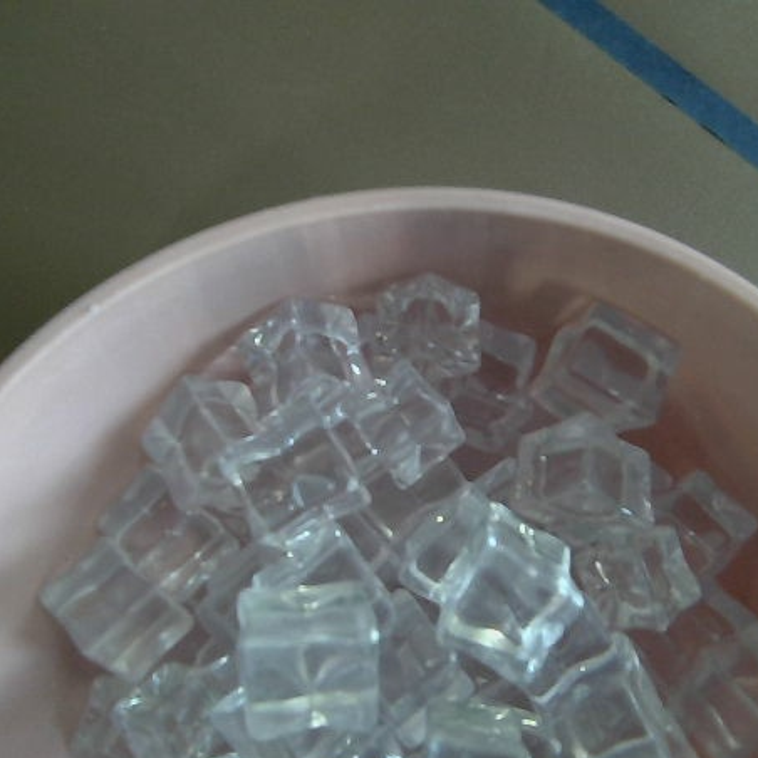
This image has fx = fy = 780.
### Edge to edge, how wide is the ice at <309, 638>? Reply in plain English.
3.0 cm or so.

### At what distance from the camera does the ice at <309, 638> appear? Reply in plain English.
16.6 cm.

